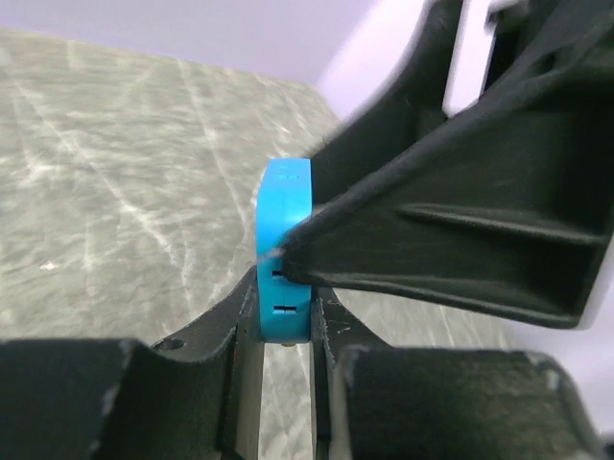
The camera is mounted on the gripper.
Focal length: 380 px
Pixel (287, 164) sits 13cm from the camera.
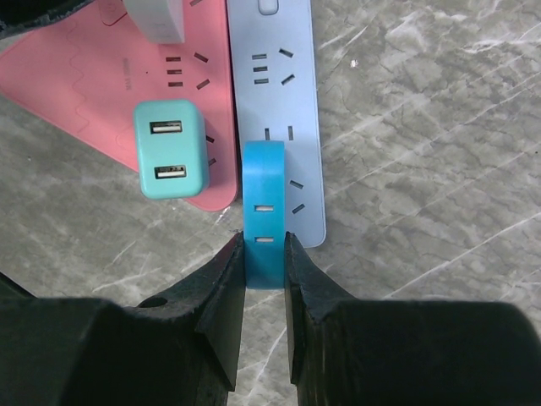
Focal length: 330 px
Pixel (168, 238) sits 22cm from the camera.
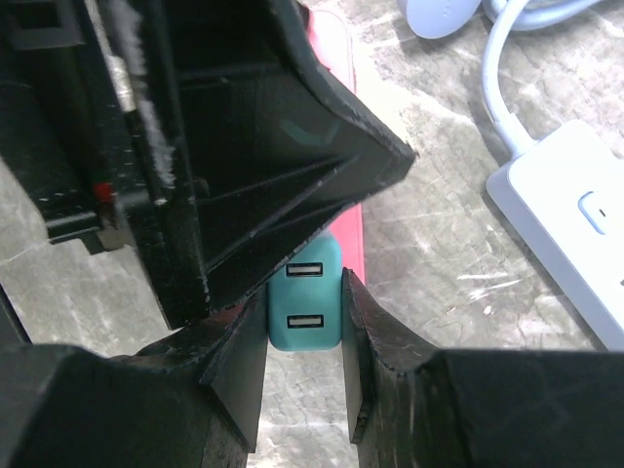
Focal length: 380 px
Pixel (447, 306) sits 20cm from the camera.
